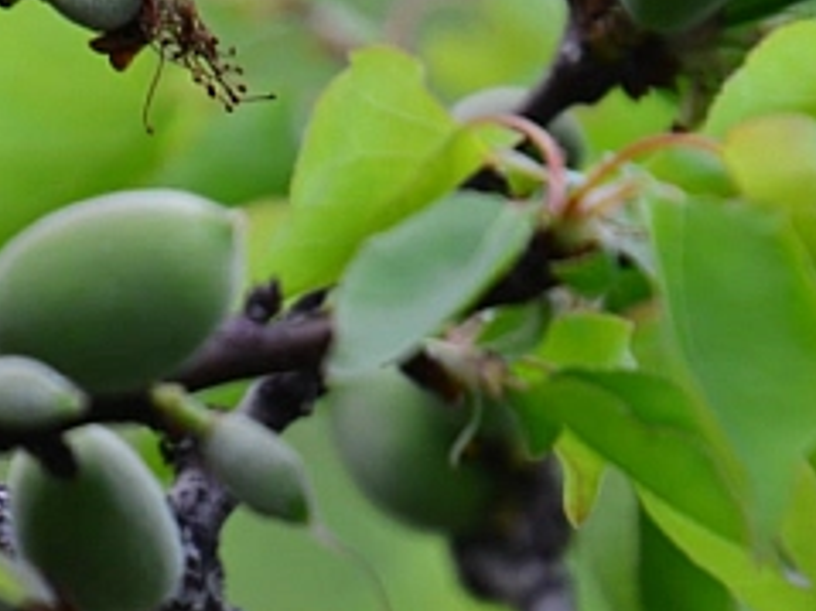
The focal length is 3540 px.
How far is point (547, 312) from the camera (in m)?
0.375
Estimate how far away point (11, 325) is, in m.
0.324
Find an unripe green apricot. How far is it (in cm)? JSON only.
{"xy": [114, 288], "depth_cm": 32.2}
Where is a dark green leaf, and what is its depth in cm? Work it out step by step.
Position in the image: (421, 278)
Endpoints: (329, 353), (517, 203)
Size in the image = √((517 − 329)² + (353 − 203)²) = 241 px
Physical size ≈ 2.3 cm
Depth = focal length × physical size / size in the image = 3540 × 2.3 / 241 = 33.8 cm
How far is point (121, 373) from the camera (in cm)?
32.5
